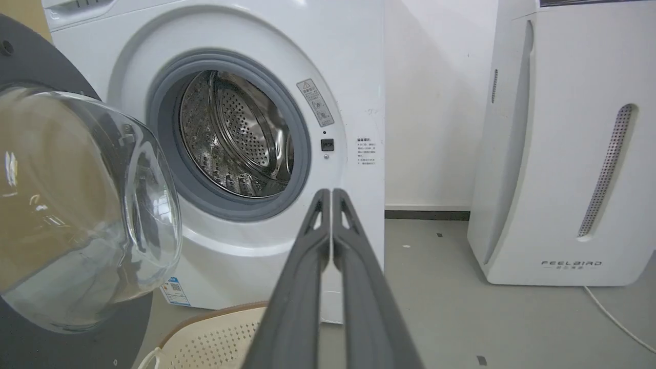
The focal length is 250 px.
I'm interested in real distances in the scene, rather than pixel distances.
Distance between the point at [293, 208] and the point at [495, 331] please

approx. 56.8 centimeters

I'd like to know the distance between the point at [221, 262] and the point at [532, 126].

approx. 73.6 centimeters

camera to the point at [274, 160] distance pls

approx. 89.1 centimeters

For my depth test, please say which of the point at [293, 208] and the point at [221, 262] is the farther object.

the point at [221, 262]

